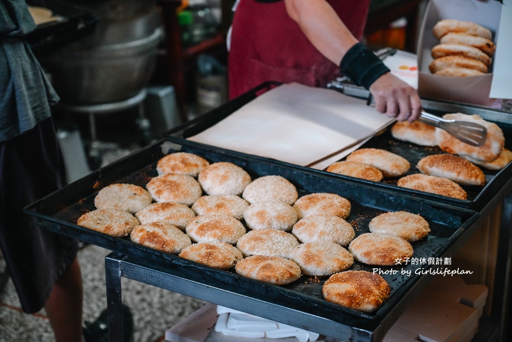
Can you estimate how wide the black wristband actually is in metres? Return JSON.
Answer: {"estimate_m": 0.07}
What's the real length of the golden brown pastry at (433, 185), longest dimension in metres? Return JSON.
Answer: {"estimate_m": 0.11}
